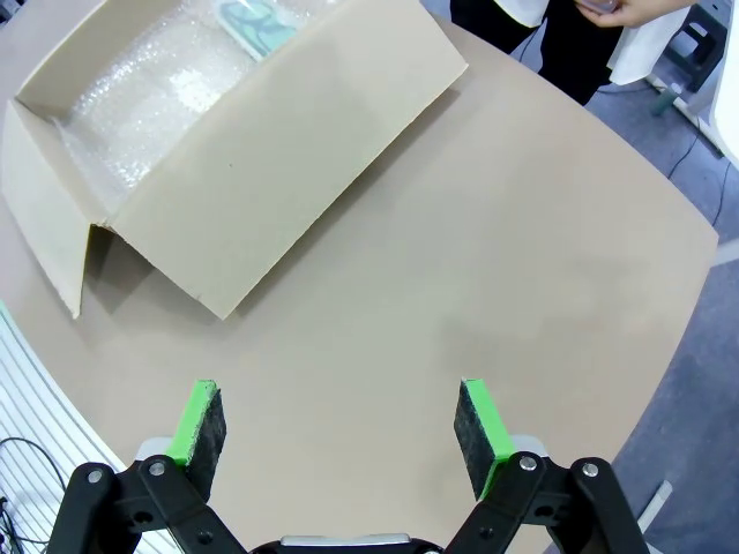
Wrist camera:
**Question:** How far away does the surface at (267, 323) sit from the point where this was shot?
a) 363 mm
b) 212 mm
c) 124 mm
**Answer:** a

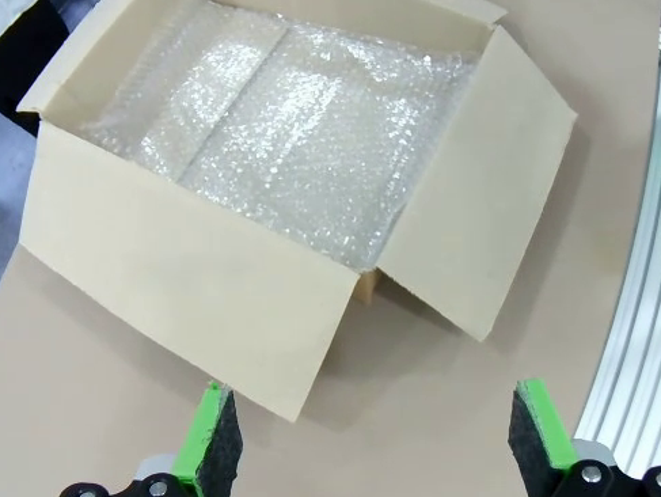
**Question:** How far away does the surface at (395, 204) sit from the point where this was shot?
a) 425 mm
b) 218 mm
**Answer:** a

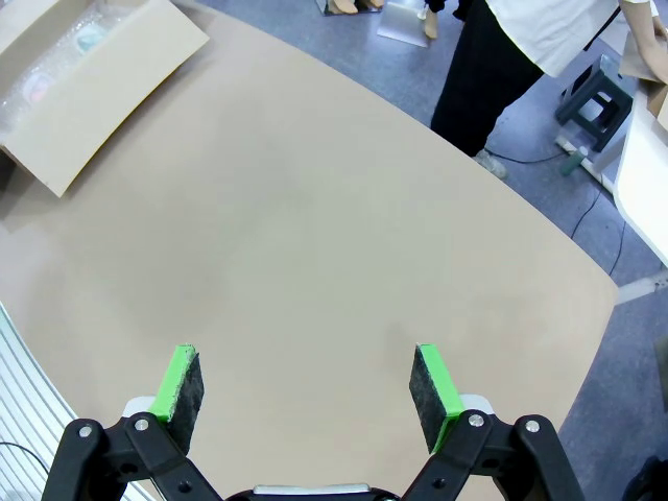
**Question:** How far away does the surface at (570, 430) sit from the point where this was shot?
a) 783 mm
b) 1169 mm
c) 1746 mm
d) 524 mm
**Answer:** b

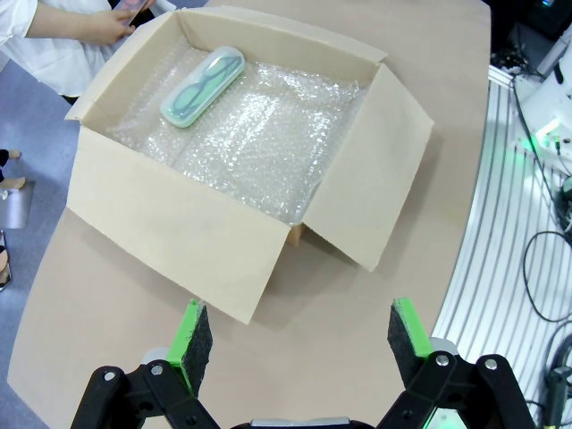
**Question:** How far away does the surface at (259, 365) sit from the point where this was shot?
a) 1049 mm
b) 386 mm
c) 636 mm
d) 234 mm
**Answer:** b

